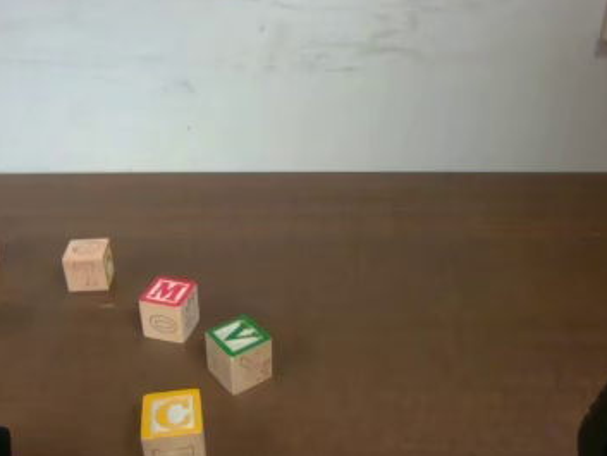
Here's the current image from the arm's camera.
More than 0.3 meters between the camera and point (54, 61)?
Yes

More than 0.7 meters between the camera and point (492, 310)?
No

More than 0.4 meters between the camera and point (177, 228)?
Yes

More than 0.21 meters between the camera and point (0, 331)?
Yes

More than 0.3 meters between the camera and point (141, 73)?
Yes

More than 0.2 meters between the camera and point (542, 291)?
Yes

